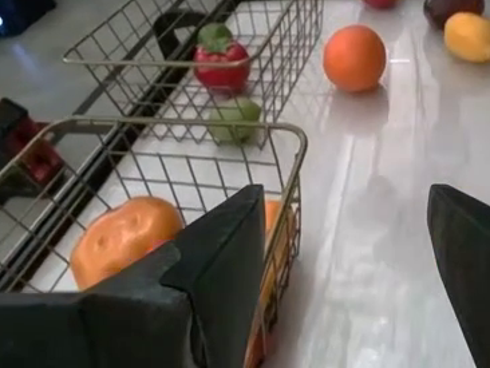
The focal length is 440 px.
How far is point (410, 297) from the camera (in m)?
0.319
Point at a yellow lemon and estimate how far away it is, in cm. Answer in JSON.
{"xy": [473, 40], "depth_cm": 49.1}
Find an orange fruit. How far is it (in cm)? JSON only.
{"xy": [354, 51], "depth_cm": 47.1}
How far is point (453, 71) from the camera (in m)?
0.511
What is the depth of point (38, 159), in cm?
165.1
